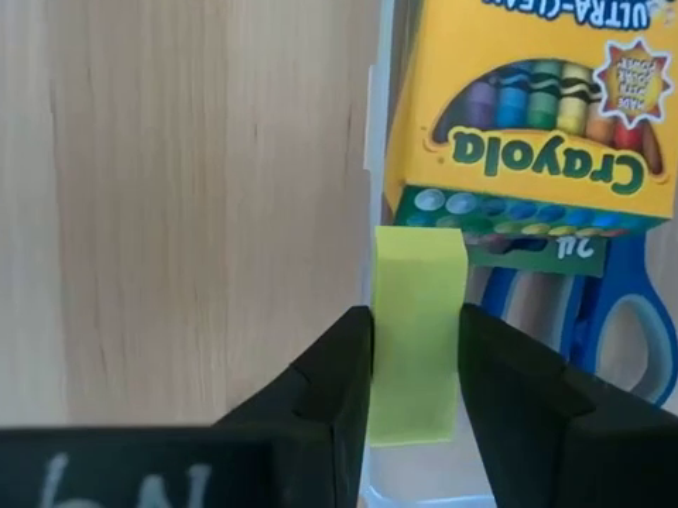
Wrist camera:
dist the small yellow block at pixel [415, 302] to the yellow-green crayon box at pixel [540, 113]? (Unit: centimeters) Roughly 6.1 cm.
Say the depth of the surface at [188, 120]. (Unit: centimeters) 13.8 cm, roughly.
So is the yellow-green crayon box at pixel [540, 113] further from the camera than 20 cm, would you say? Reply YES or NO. NO
